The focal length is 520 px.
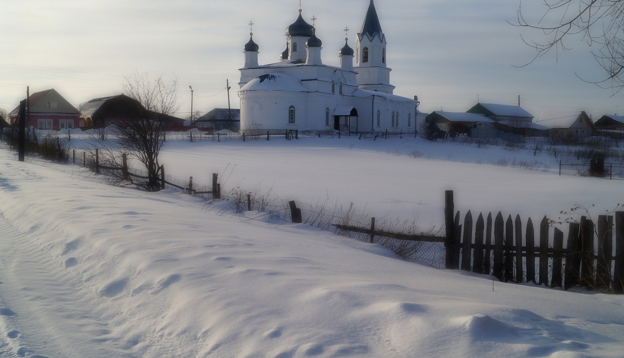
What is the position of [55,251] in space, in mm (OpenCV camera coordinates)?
(-3231, 903, 6663)

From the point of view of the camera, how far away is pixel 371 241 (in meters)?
8.71

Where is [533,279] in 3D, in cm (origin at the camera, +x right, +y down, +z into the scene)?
(282, 127, 660)

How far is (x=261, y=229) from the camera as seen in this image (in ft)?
28.0

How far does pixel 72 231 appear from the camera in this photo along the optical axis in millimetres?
7194

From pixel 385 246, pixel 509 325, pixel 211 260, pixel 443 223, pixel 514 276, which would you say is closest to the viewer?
pixel 509 325

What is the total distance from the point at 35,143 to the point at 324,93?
97.0 ft

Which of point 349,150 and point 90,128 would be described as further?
point 90,128

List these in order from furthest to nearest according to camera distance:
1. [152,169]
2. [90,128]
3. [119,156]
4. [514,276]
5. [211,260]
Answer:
[90,128]
[119,156]
[152,169]
[514,276]
[211,260]

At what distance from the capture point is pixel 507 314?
3.85 meters

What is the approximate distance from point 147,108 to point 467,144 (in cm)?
3506

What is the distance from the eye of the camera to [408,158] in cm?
3180

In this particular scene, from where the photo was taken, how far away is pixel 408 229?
933 cm

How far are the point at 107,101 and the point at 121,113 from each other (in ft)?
140

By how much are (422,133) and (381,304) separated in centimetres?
5905

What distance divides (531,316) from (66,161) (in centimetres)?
2352

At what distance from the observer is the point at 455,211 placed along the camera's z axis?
39.2ft

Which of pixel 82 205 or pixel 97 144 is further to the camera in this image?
pixel 97 144

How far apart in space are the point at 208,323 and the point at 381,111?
54.5 m

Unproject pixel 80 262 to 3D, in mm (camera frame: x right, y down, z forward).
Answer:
(-2647, 956, 6050)

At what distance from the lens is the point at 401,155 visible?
111ft

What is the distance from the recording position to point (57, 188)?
12.0 m
